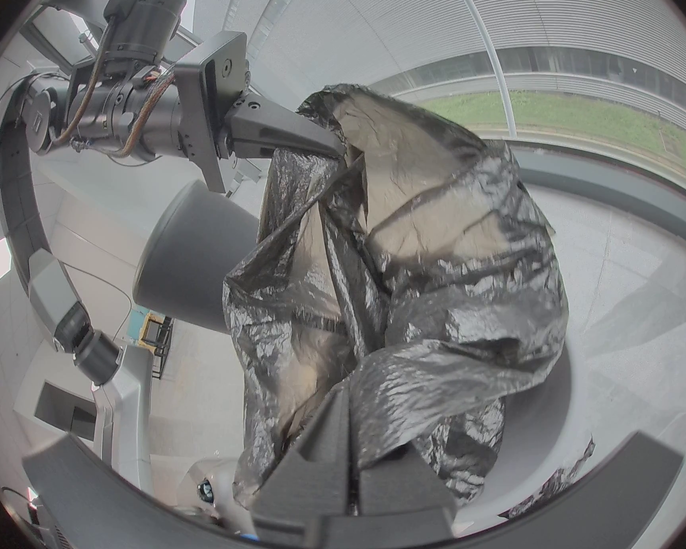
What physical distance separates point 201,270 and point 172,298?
0.277 ft

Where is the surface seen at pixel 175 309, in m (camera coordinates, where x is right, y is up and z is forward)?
(-0.352, -0.073, 0.359)

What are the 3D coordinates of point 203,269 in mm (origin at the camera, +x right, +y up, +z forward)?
(-273, 9, 358)

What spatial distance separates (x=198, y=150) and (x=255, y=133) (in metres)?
0.039

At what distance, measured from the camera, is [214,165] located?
116 mm

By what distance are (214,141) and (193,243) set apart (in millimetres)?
319

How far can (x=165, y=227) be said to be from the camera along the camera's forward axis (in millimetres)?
297

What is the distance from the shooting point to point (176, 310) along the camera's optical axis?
1.185 ft

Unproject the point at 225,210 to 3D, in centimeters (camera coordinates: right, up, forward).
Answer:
(-25.5, 13.6, 40.0)

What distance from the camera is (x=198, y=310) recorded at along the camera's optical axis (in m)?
0.382

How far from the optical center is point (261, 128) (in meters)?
0.101

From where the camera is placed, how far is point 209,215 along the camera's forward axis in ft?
1.201

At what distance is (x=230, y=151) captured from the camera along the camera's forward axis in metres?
0.113

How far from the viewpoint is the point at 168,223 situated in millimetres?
301

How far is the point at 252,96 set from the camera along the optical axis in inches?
3.85
